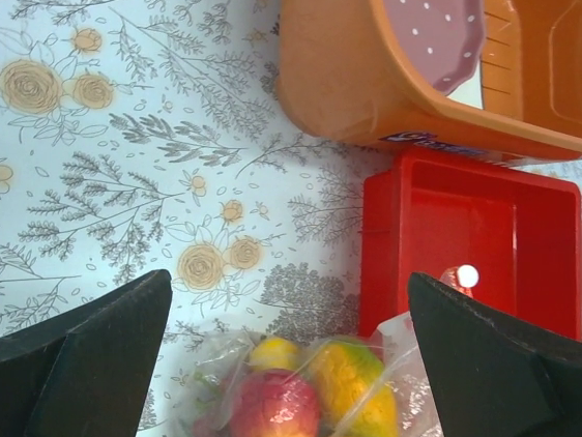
### Determine whether the spot at (482, 430) is positioned farther from the camera than the spot at (413, 139).
No.

### Is distance camera to the spot at (368, 405) smaller than 200 mm?
No.

### Where in the image can you see the bag?
(409, 379)

